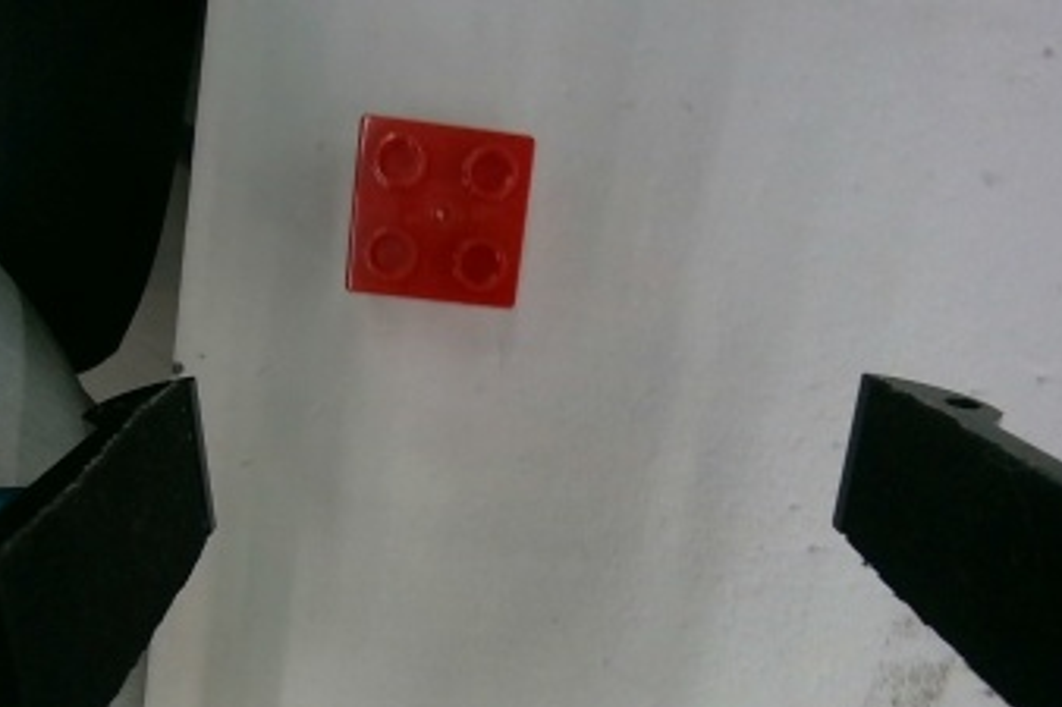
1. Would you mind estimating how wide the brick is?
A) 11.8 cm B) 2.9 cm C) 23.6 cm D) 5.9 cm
B
